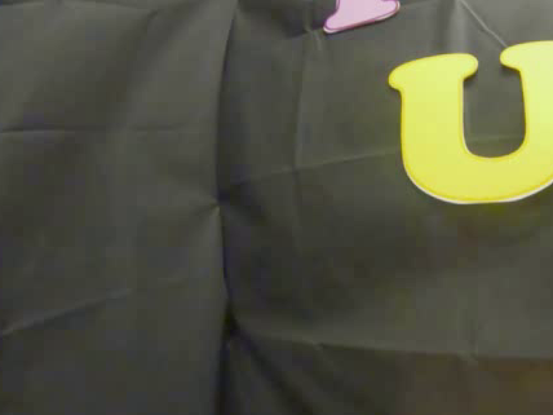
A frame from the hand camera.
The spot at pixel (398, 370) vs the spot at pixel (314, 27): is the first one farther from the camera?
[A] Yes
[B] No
B

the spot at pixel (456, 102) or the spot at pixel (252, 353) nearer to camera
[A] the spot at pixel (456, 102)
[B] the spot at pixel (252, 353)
A

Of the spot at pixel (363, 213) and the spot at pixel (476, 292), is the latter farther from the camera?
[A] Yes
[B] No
B

